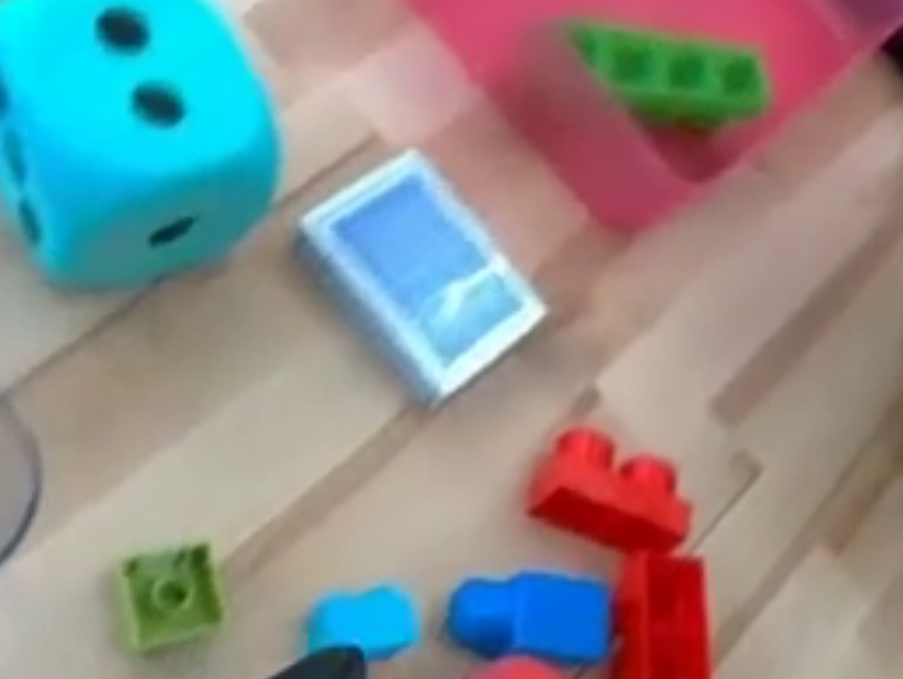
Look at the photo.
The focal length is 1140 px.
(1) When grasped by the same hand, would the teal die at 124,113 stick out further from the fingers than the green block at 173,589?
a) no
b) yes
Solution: b
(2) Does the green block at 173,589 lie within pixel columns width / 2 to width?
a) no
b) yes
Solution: a
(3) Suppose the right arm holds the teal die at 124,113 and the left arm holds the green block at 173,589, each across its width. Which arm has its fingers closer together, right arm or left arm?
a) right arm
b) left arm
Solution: b
